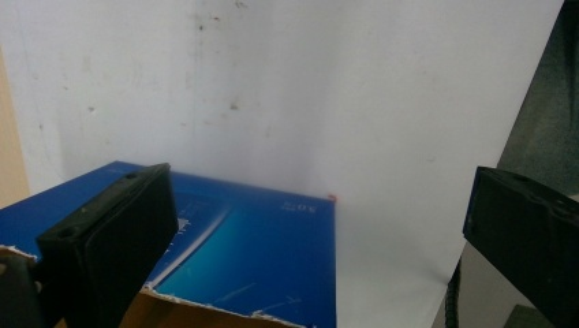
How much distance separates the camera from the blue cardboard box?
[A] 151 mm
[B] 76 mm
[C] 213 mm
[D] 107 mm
C

